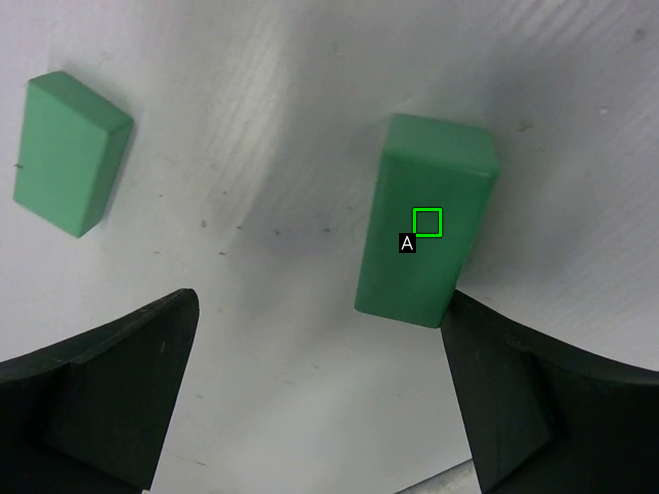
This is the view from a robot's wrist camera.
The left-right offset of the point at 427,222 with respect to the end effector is 33 mm right.
